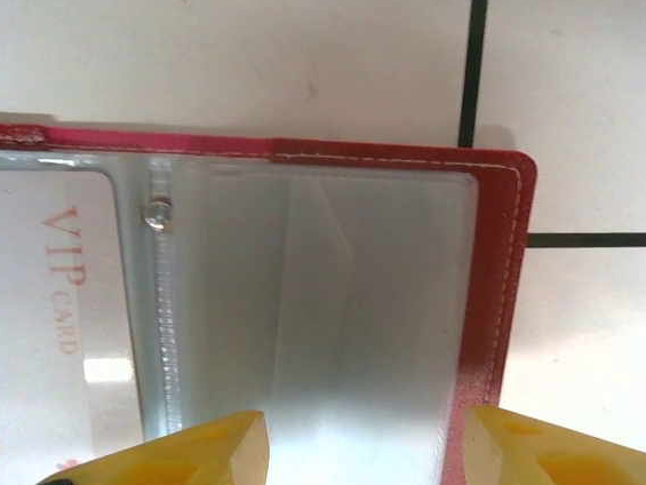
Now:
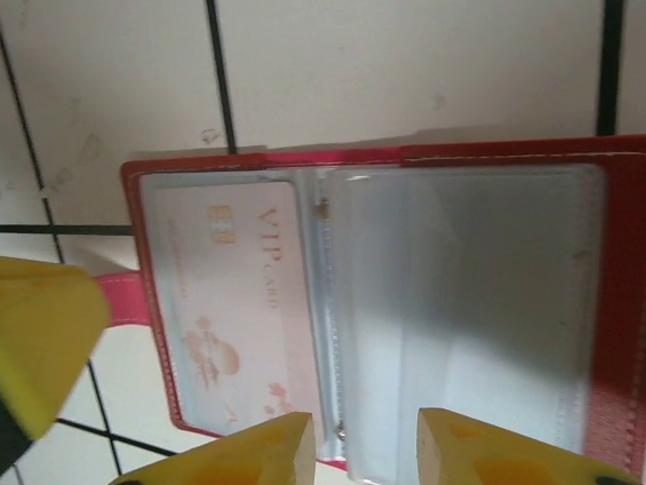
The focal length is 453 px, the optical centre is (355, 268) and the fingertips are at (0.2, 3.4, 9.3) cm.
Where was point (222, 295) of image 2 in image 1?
out of view
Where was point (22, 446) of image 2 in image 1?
out of view
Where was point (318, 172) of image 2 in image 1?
[149, 161]
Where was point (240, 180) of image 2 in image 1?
[7, 164]
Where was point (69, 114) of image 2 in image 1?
out of view
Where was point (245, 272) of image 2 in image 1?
[15, 304]
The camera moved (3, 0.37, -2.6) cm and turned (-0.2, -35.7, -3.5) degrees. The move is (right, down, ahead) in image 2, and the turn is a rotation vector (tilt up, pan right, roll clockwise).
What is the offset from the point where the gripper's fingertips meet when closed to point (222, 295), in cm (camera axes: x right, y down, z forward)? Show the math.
Same point in image 1: out of view, so can't triangulate
Estimated depth ≈ 14.5 cm
Right of the camera = (x - centre x) * depth / focal length = (222 - 355) * 14.5 / 453 = -4.3 cm
Down from the camera = (y - centre y) * depth / focal length = (295 - 268) * 14.5 / 453 = 0.9 cm
From the fingertips = (right, down, depth) - fingertips = (-4.3, 0.9, 14.5) - (0.2, 3.4, 9.3) = (-4.5, -2.5, 5.2) cm
Between the fingers? no
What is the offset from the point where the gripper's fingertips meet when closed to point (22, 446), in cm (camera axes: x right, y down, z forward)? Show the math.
Same point in image 1: out of view, so can't triangulate
Estimated depth ≈ 10.4 cm
Right of the camera = (x - centre x) * depth / focal length = (22 - 355) * 10.4 / 453 = -7.6 cm
Down from the camera = (y - centre y) * depth / focal length = (446 - 268) * 10.4 / 453 = 4.1 cm
From the fingertips = (right, down, depth) - fingertips = (-7.6, 4.1, 10.4) - (0.2, 3.4, 9.3) = (-7.8, 0.7, 1.1) cm
Between the fingers? no
